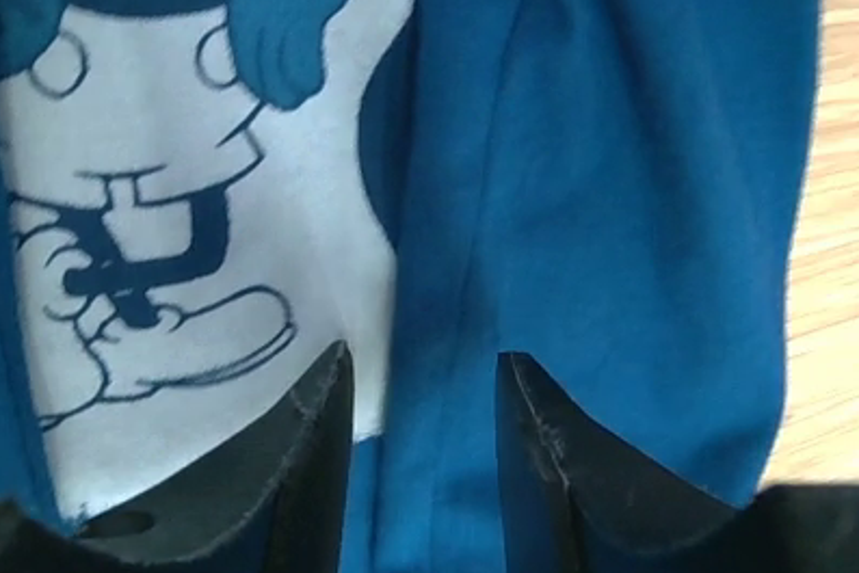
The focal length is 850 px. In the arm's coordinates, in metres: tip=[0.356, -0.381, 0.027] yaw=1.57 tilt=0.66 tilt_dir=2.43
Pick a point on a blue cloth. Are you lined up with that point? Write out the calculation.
Blue cloth: at (598, 141)
Going straight down, the gripper lands at: (419, 358)
Error right in the image ≈ 0.036 m
Error up in the image ≈ 0.036 m
Image right, in the arm's axes = (cos(yaw), sin(yaw)) = (cos(1.57), sin(1.57)) = (0.001, 1.000)
Image up, in the arm's axes = (-sin(yaw), cos(yaw)) = (-1.000, 0.001)
Move = error right × image right + error up × image up = 0.036 × (0.001, 1.000) + 0.036 × (-1.000, 0.001) = (-0.036, 0.036) m
Target = tip + move = (0.356, -0.381) + (-0.036, 0.036) = (0.320, -0.345) m
Distance to move = √((-0.036)² + 0.036²) = 0.051 m
Lined up (within 0.02 m)? 0.051 ≥ 0.02, so no
